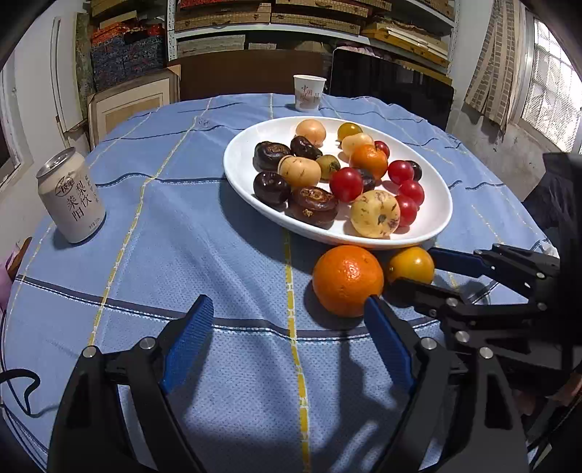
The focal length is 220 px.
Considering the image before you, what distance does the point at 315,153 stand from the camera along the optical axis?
0.228 meters

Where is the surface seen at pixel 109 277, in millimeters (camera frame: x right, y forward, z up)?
(-153, 145, -32)

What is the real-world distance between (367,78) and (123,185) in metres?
1.359

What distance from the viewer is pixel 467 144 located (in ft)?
3.810

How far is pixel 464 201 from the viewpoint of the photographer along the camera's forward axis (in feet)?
0.790

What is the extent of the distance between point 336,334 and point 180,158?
0.942ft

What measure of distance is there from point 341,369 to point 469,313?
0.083 meters

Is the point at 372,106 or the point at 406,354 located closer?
the point at 406,354

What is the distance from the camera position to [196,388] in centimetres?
10.3

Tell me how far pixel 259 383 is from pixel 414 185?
0.741ft

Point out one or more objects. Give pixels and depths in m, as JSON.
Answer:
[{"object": "orange", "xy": [347, 280], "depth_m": 0.122}]

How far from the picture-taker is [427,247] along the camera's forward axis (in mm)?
192

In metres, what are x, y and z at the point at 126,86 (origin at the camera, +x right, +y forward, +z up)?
(-0.938, 0.808, 0.892)

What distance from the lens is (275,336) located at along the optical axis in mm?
126

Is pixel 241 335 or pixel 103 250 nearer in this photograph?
pixel 241 335

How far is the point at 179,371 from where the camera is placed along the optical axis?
0.068 m

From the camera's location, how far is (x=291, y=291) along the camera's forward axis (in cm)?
15.6

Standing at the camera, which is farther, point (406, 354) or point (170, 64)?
point (170, 64)
